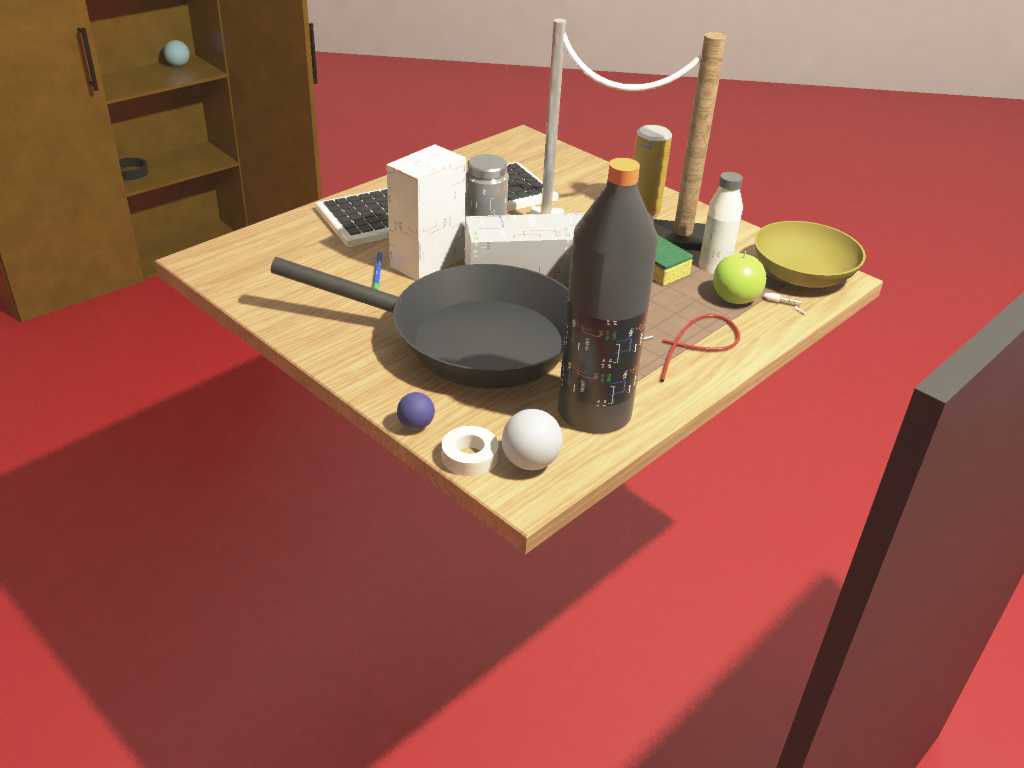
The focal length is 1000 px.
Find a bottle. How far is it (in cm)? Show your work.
Pixel: (722, 222)
Edge pixels: (712, 272), (732, 172)
Size in the image = √((732 − 712)² + (272 − 172)²) = 102 px
True size ≈ 14.5 cm
Depth = focal length × true size ÷ size in the image = 1000 × 14.5 ÷ 102 = 142.2 cm
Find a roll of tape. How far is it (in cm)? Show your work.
Pixel: (466, 460)
Edge pixels: (442, 451), (497, 451)
Size in the image = 497 − 442 = 55 px
True size ≈ 5.9 cm
Depth = focal length × true size ÷ size in the image = 1000 × 5.9 ÷ 55 = 107.3 cm
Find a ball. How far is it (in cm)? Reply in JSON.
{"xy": [415, 410], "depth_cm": 110.6}
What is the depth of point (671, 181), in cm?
345.5
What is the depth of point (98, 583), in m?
1.937
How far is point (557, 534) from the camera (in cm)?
209.4
